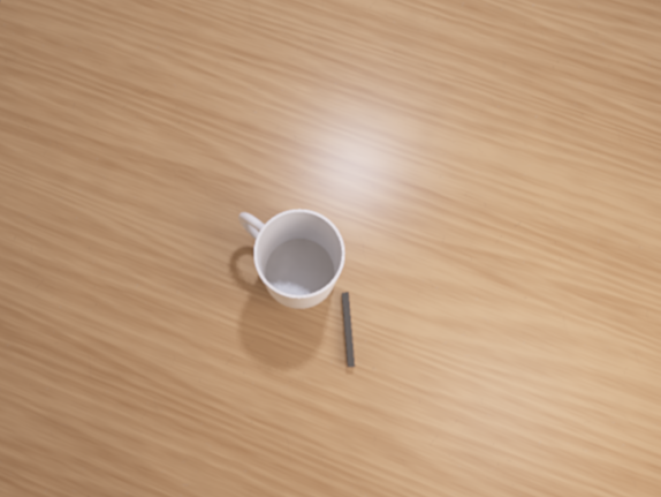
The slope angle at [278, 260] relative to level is 0°.
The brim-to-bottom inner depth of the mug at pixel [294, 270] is 109 millimeters.
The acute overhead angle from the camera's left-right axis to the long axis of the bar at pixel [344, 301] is 86°.
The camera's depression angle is 76°.
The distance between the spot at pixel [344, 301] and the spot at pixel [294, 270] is 76 millimeters.
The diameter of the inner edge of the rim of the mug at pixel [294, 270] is 91 millimeters.
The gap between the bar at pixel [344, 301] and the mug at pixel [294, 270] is 13 millimeters.
